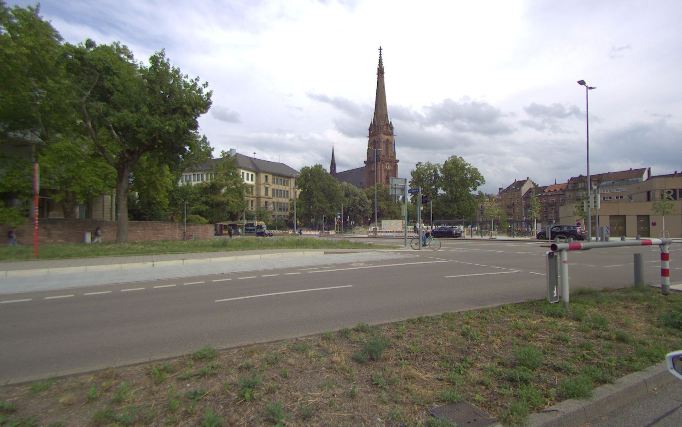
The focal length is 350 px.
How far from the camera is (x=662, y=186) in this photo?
45.7 m

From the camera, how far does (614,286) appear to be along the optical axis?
744cm

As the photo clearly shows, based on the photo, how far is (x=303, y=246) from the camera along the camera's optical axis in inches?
741

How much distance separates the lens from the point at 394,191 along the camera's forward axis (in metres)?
27.5

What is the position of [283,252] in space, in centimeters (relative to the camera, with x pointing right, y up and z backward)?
(-267, -155, -1542)

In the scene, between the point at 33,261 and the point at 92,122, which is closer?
the point at 33,261

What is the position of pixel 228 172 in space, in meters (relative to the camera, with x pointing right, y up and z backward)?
(-21.51, 7.78, -65.41)

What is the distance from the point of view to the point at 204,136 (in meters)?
59.2

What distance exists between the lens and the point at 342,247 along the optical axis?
18.4 m

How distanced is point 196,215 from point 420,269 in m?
44.3

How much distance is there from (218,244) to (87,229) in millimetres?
22671

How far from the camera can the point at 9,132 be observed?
3794 cm

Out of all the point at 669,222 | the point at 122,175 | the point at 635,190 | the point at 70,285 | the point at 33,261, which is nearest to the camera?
the point at 70,285

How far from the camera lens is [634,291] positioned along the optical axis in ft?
23.5

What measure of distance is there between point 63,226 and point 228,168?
115ft

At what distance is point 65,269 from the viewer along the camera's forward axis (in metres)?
11.6

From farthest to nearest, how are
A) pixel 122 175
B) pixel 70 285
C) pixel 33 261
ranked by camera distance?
pixel 122 175
pixel 33 261
pixel 70 285

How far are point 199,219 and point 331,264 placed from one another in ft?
135

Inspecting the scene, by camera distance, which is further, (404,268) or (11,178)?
(11,178)

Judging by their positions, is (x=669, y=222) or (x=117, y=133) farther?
(x=669, y=222)

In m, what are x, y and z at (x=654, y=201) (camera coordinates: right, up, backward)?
(35.63, 1.63, -40.10)

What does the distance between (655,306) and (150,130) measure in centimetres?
2183

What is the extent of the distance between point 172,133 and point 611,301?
1904 cm
